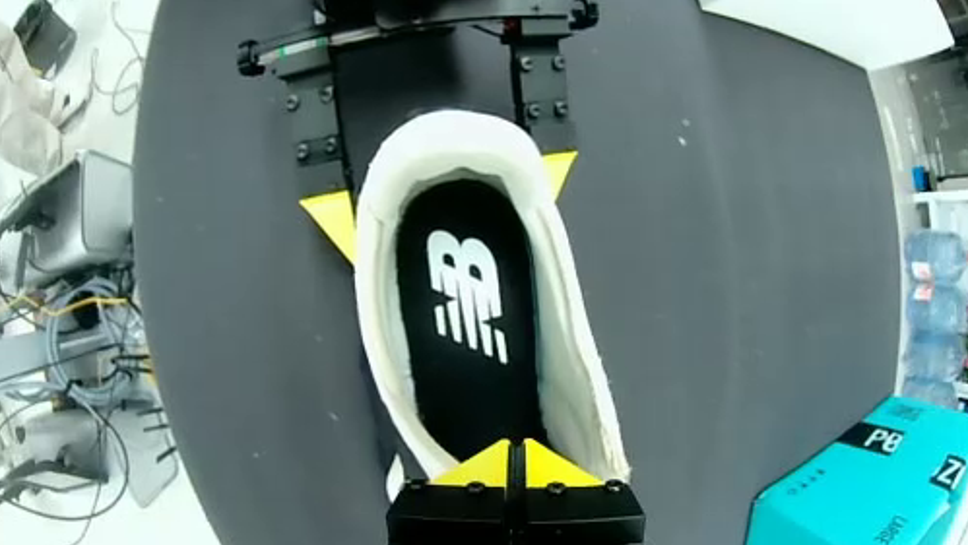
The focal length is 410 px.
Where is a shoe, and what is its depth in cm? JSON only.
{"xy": [484, 357], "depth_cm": 17.8}
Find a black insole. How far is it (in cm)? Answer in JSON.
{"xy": [462, 245], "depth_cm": 17.2}
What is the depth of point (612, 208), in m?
0.231
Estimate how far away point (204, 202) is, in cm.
17.5
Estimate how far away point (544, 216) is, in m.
0.124
